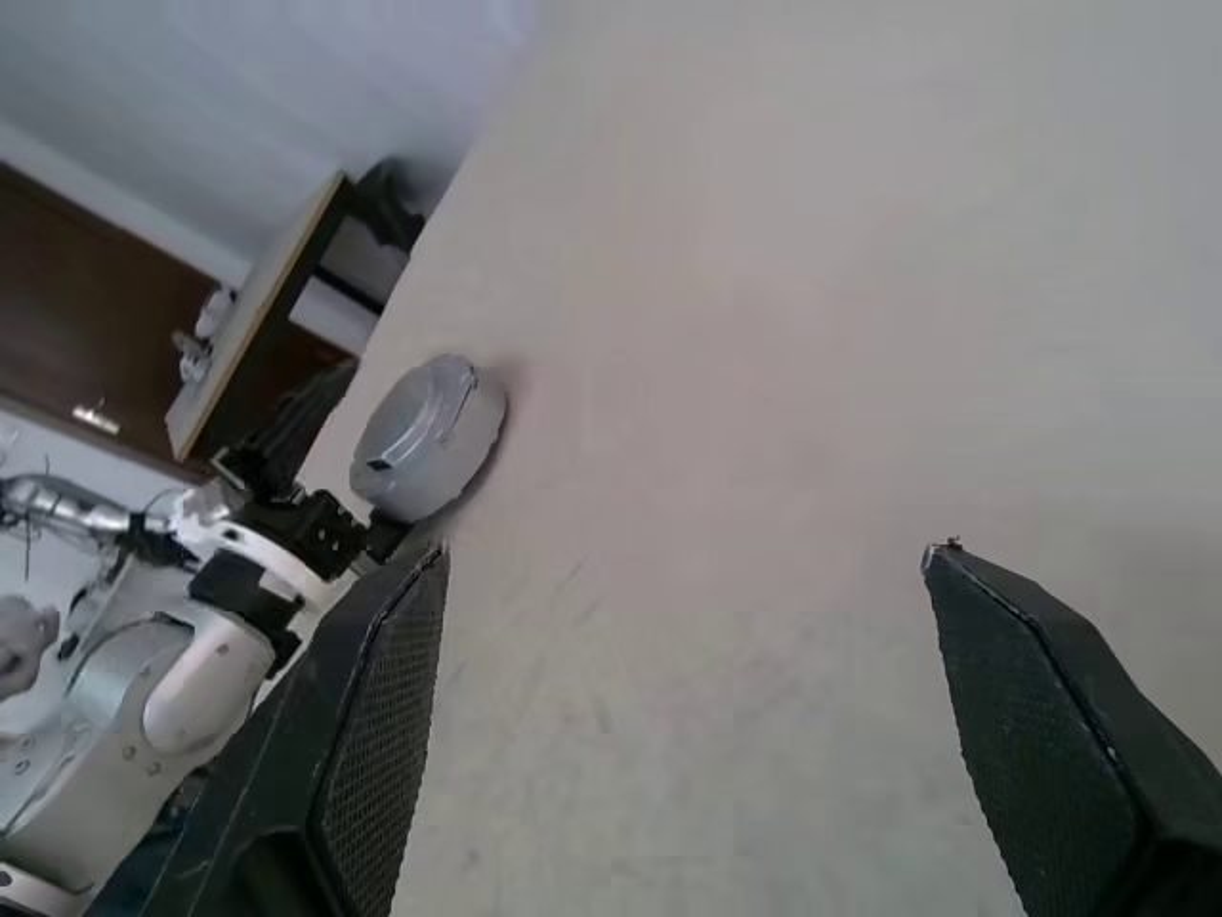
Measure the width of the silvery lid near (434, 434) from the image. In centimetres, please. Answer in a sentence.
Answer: I'd estimate 8.4 centimeters.
